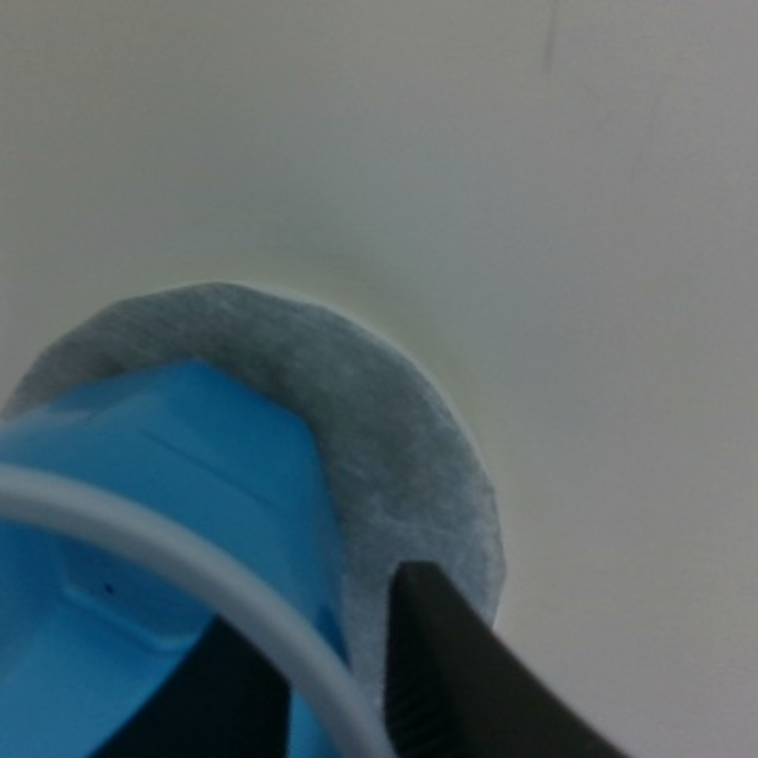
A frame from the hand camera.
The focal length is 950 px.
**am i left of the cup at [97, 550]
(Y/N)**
N

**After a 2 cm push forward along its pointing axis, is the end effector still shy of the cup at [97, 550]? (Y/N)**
Y

